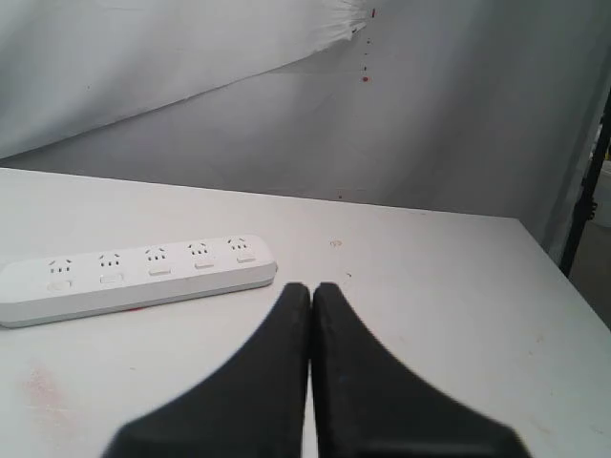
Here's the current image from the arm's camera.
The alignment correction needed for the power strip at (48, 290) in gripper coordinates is 21.7 centimetres to the left and 13.2 centimetres down.
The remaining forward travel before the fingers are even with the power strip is 25.6 centimetres.
